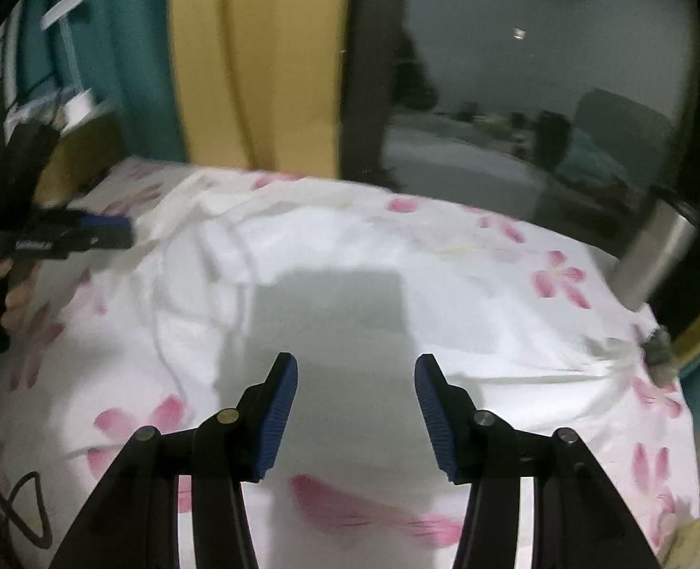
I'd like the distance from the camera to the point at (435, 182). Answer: Looks like 524 millimeters.
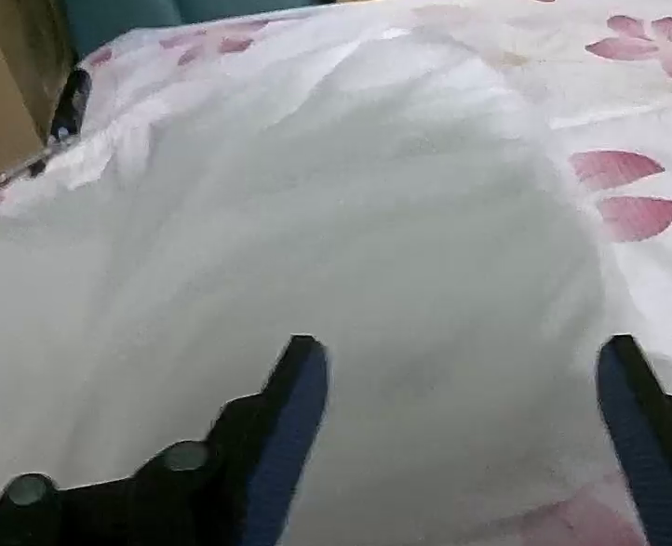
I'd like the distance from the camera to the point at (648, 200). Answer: Looks like 222 millimeters.
